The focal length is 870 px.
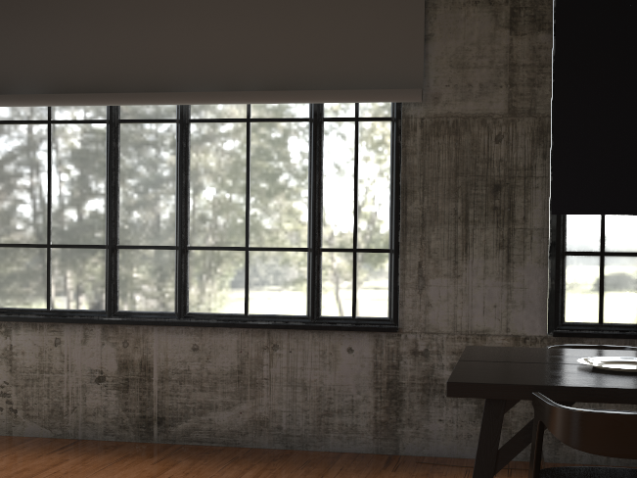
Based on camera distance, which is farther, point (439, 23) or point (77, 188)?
point (77, 188)

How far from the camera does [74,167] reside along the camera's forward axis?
7449 millimetres

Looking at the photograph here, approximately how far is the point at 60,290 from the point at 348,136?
276 centimetres

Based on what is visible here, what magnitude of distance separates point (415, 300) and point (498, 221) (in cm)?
88

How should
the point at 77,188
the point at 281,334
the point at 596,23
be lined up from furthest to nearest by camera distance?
1. the point at 77,188
2. the point at 281,334
3. the point at 596,23

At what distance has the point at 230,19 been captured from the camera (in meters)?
7.03

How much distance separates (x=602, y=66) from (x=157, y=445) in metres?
4.58

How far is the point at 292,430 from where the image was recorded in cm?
689

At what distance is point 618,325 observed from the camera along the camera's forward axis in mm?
6424

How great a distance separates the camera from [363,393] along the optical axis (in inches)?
266

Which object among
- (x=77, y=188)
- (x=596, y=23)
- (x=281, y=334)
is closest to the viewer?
(x=596, y=23)

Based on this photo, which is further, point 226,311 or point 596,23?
point 226,311

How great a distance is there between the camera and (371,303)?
22.5 feet

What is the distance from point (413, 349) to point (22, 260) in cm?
341

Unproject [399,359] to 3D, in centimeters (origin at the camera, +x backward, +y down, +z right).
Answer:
(-670, 94, 63)

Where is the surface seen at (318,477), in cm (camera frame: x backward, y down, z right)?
(-602, 167, 0)

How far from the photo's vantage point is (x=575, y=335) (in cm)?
636

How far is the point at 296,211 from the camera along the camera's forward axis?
23.0 ft

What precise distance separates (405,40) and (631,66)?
5.61 feet

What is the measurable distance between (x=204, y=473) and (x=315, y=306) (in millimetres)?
1580

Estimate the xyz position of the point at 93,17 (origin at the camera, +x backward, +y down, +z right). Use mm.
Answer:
(-7289, -1794, -1817)

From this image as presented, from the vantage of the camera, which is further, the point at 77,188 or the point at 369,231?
the point at 77,188

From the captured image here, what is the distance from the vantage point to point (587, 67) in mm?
6447
